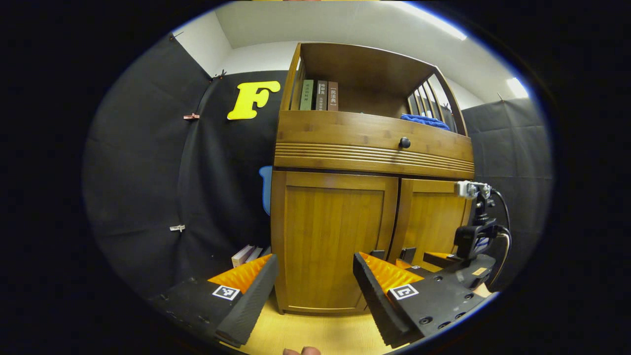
I want to know how far the surface at (298, 78) is from the surface at (410, 218). about 58.4 centimetres
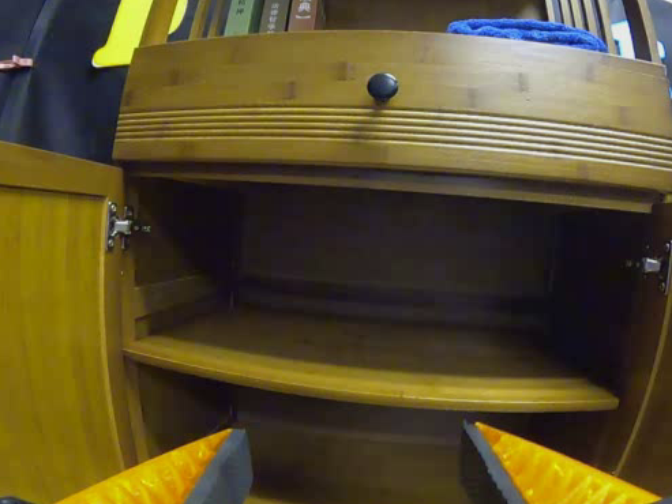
I want to know how far the surface at (340, 252) is from the surface at (378, 375). about 35.4 centimetres
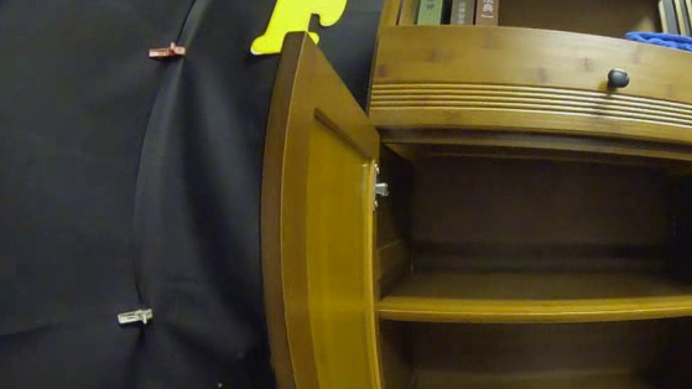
I want to know how far the surface at (688, 295) is from the surface at (619, 206). about 30.6 centimetres
